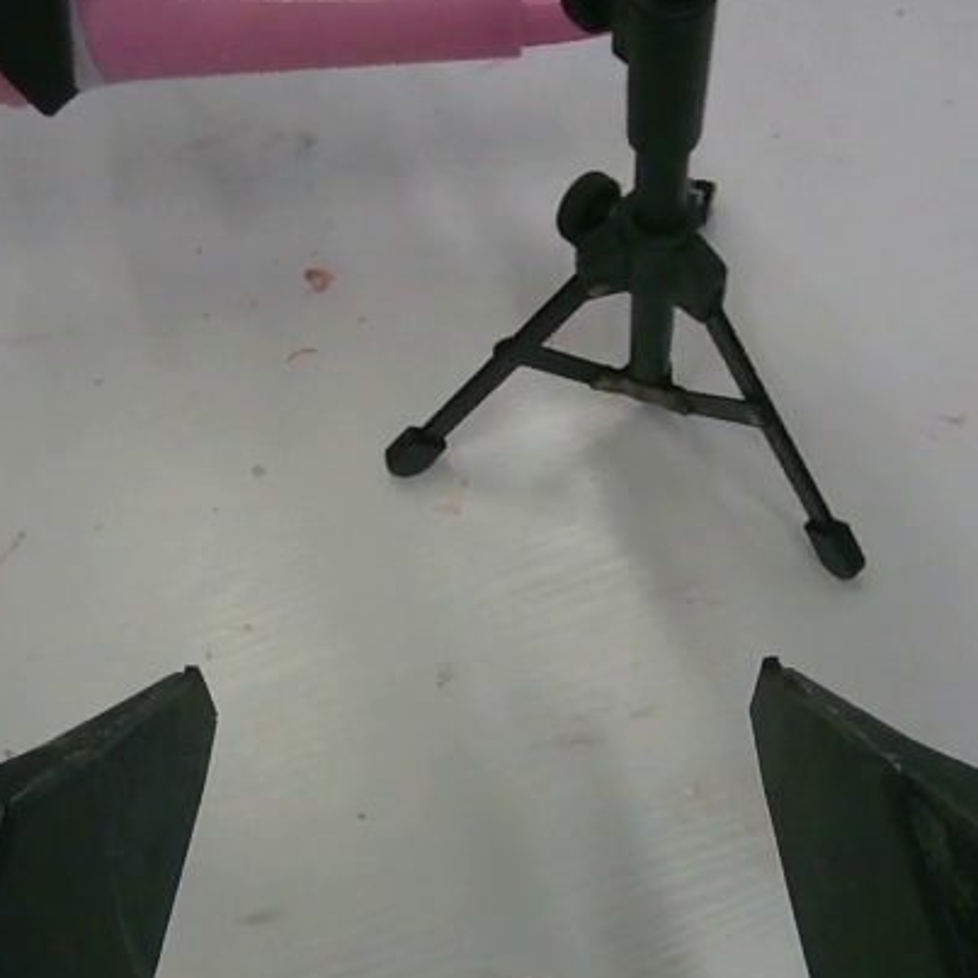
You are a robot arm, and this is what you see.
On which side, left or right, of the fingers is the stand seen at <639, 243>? right
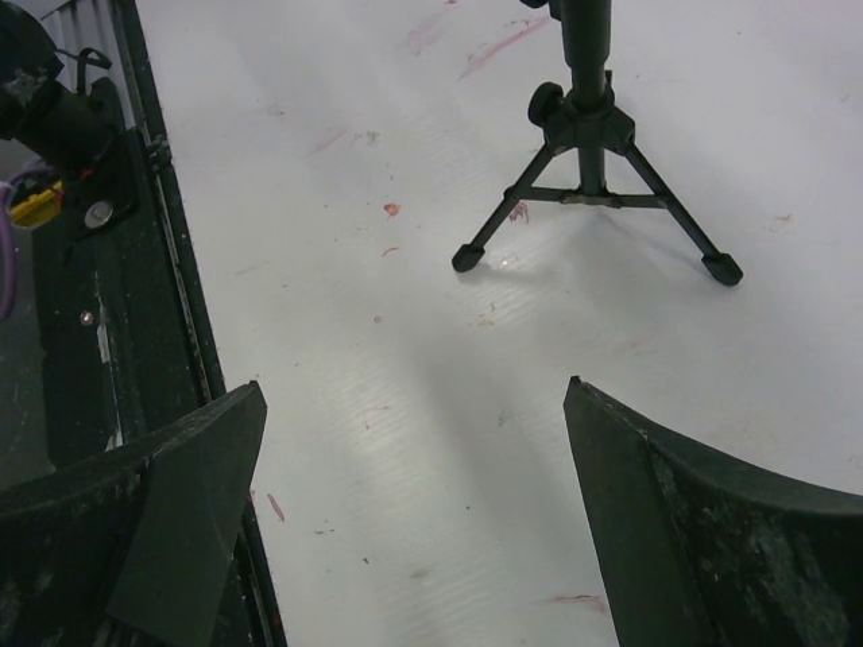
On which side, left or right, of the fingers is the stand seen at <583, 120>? right
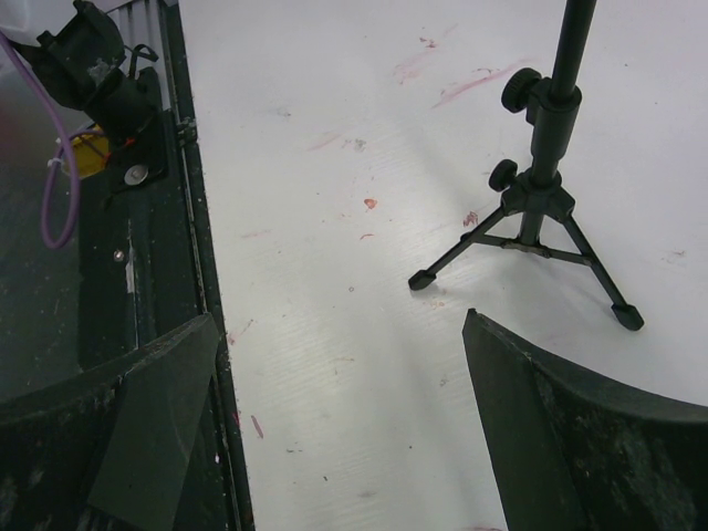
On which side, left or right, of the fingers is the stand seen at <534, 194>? right
